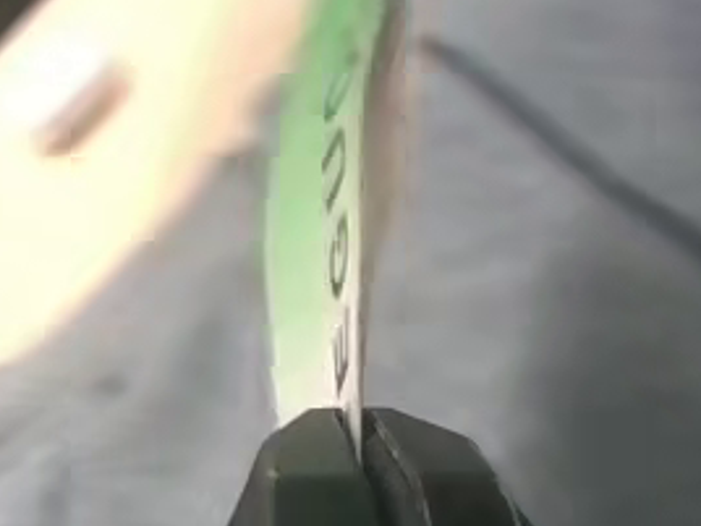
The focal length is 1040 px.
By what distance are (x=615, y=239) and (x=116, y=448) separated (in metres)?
0.139

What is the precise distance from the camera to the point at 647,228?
21.8 cm

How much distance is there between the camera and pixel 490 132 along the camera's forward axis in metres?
0.267

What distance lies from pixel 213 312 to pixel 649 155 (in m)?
0.128

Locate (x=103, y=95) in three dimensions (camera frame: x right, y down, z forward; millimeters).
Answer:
(-118, -79, 489)

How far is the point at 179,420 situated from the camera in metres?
0.264

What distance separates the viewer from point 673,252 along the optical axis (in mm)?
210

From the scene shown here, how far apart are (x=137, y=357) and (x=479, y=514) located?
24.1cm

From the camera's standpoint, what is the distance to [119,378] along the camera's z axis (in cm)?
29.8

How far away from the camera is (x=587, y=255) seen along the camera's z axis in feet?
0.720

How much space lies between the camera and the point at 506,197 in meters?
0.245

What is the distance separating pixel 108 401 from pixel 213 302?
0.138 ft

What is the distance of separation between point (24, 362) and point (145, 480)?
10.0 centimetres

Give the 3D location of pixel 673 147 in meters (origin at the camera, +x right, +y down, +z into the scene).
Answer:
(0.068, -0.024, 0.231)

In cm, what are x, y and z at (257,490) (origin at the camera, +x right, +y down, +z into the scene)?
(-0.7, 1.7, 7.6)

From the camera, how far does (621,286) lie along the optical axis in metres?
0.209

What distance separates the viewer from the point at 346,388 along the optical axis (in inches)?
3.96

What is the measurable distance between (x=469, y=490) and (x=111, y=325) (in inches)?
10.44
